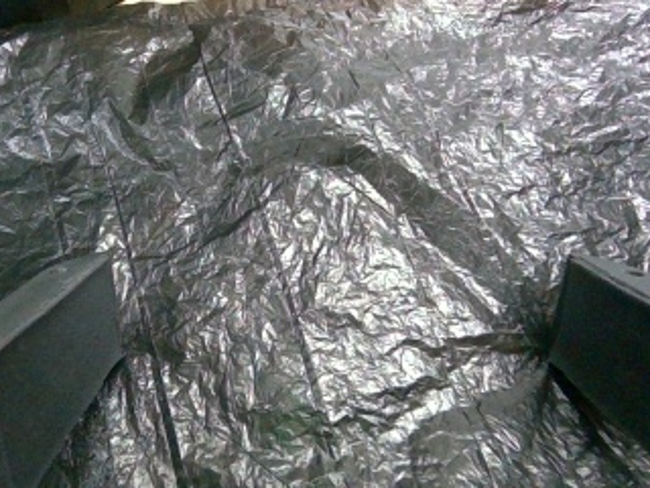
What's the range from the camera to the bag near column 301, row 204 (cm)?
Answer: 12.4cm
What's the range from the camera to point column 261, row 251 (cm)?
Answer: 11.6cm
What's the range from the camera to point column 577, row 242 (cm)?
Answer: 10.1cm
What's the range from the camera to point column 336, row 216 (cm)?
Answer: 12.2cm
What's the range from the camera to point column 399, row 57 (cm)?
Answer: 15.2cm
What's the range from the camera to point column 285, row 204 (cm)?
Answer: 12.3cm
